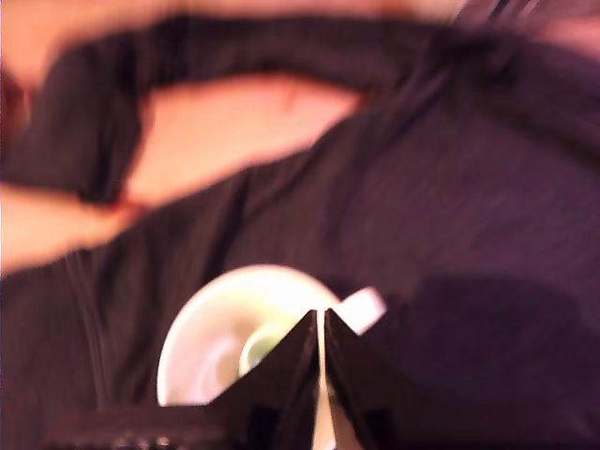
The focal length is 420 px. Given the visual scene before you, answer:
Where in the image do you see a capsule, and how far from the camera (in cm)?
(255,348), 20.0 cm

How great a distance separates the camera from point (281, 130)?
1.092ft

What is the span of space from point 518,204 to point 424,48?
0.14 metres

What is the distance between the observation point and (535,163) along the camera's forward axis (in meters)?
0.35

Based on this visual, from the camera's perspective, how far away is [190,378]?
176 mm

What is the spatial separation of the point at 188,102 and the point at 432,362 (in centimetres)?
25.8

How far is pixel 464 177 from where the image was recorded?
0.33 meters

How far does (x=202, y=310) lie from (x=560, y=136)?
328 millimetres

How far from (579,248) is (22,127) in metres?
0.40

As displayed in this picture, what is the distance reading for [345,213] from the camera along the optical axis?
299mm

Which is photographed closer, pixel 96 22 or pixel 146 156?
pixel 146 156

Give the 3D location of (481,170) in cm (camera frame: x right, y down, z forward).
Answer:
(14.1, -4.6, 33.5)

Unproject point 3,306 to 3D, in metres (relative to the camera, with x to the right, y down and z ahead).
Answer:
(-0.165, 0.043, 0.234)

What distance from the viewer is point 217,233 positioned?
26.9 centimetres

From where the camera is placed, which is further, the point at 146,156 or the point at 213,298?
the point at 146,156

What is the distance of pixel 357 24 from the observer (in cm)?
37.3

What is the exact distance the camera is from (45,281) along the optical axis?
0.24m

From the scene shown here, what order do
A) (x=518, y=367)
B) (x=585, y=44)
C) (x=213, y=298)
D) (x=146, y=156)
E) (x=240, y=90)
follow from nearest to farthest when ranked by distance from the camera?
(x=213, y=298) < (x=518, y=367) < (x=146, y=156) < (x=240, y=90) < (x=585, y=44)
